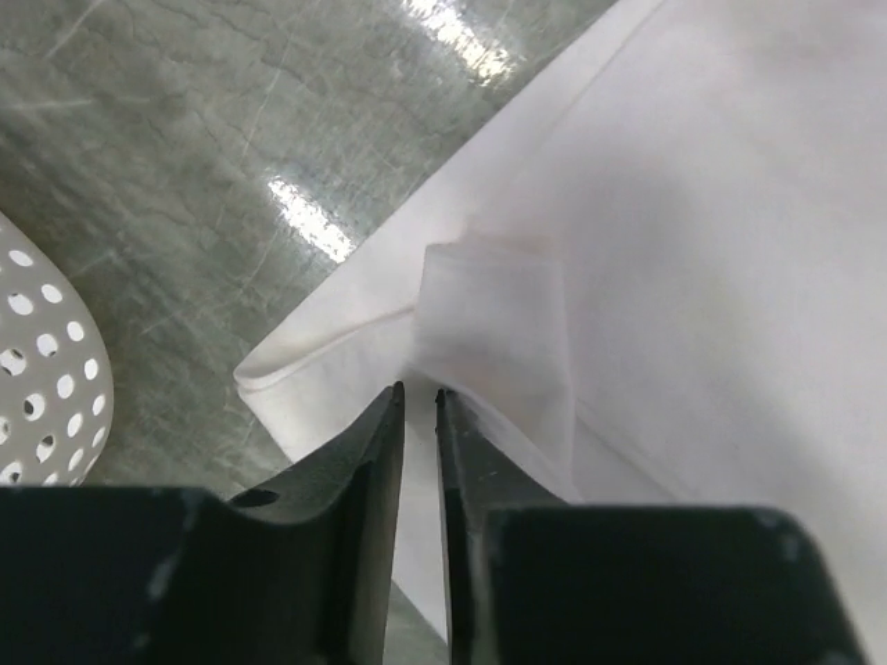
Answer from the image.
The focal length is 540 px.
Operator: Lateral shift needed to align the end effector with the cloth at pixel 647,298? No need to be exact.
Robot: 6 centimeters right
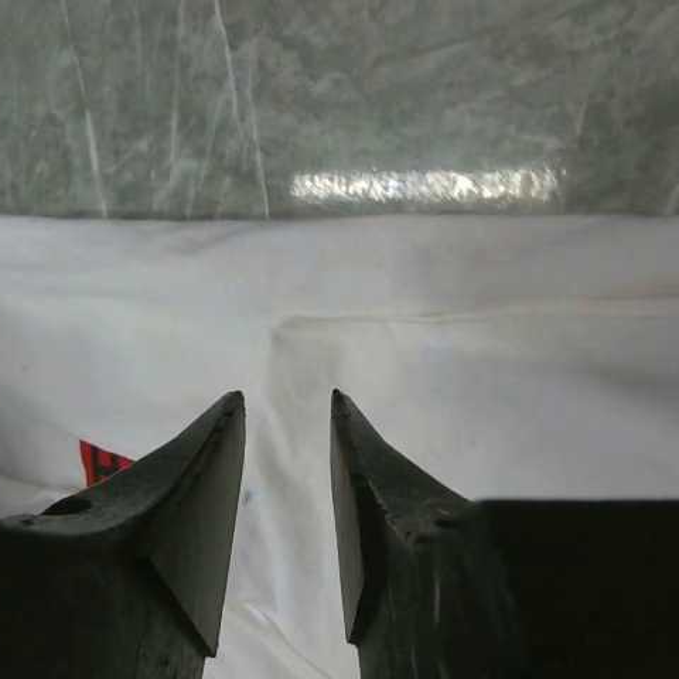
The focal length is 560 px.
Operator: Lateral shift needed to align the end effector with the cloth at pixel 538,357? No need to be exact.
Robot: 8 centimeters right
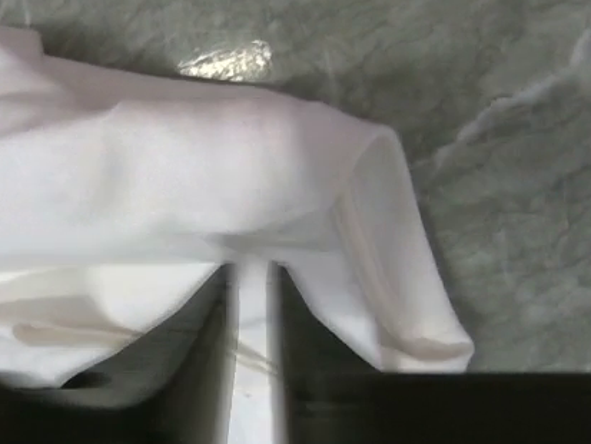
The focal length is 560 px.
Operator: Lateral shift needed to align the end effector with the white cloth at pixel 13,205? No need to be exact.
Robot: 9 centimeters left
